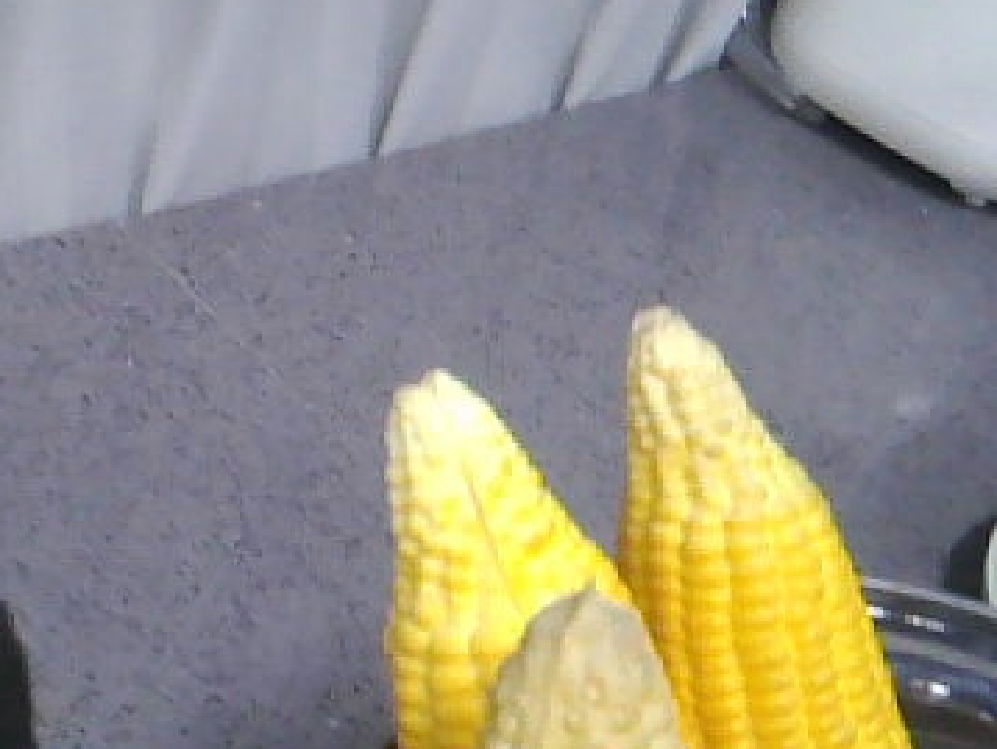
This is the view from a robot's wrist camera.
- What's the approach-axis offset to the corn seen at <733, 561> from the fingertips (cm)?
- around 9.5cm
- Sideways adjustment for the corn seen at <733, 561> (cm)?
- right by 3.7cm
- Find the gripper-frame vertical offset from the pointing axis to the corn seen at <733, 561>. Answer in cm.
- down by 4.6cm
